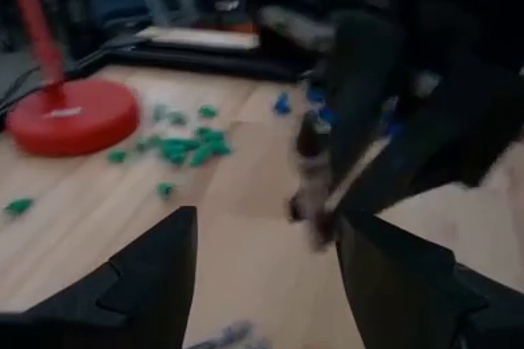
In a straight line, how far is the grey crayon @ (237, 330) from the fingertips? 19 centimetres
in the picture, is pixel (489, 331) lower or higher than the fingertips lower
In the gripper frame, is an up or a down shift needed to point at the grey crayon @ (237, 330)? down
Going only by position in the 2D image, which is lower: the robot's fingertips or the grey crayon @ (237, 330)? the grey crayon @ (237, 330)
